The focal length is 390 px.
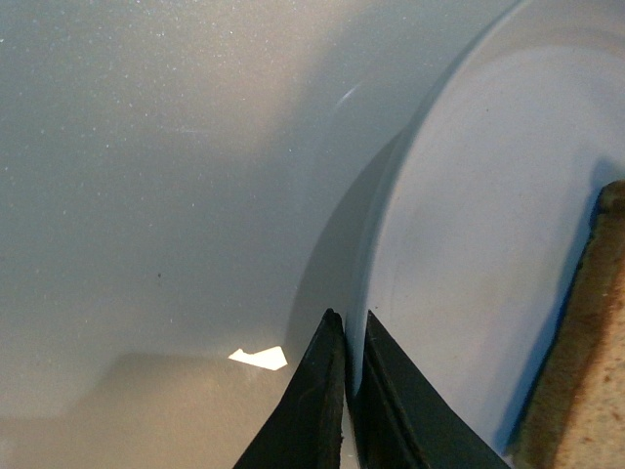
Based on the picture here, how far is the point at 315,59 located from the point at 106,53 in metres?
0.055

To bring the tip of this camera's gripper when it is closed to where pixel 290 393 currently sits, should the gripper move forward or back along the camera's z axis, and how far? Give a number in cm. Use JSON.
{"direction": "back", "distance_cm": 3.1}

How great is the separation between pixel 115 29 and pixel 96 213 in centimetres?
4.6

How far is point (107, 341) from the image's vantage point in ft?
0.347

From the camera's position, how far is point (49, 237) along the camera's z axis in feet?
0.321

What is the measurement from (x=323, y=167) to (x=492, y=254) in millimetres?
60

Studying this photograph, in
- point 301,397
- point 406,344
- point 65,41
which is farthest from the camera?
point 406,344

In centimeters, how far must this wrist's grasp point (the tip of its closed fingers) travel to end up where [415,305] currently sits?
2.4

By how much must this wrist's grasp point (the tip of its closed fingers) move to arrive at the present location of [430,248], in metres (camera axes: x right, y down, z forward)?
(0.025, -0.019, 0.011)

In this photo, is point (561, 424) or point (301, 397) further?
point (561, 424)

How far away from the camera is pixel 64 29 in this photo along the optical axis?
9.3 centimetres

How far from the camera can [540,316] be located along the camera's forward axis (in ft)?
0.445

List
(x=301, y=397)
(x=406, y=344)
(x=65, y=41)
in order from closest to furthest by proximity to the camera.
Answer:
(x=301, y=397) < (x=65, y=41) < (x=406, y=344)

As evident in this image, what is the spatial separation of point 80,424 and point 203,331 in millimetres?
41

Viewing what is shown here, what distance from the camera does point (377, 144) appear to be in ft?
0.390

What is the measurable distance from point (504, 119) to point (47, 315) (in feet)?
0.461

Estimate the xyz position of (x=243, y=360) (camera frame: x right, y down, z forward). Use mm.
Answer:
(-21, 36, 117)

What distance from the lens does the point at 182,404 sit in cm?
11.4

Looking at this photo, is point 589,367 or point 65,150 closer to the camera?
point 65,150

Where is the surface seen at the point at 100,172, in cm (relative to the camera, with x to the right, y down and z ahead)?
(-5.5, -1.7, 10.0)

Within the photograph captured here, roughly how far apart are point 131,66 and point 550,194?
0.439ft

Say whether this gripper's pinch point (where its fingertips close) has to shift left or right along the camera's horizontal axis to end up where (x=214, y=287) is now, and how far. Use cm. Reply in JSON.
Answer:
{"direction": "left", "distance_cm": 3.7}

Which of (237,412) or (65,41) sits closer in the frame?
(65,41)

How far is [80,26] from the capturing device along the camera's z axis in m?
0.094

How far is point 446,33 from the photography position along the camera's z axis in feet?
0.407

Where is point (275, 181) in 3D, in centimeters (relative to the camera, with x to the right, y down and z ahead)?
(-1.0, -1.7, 11.2)

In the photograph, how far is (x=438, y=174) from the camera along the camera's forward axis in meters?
0.111
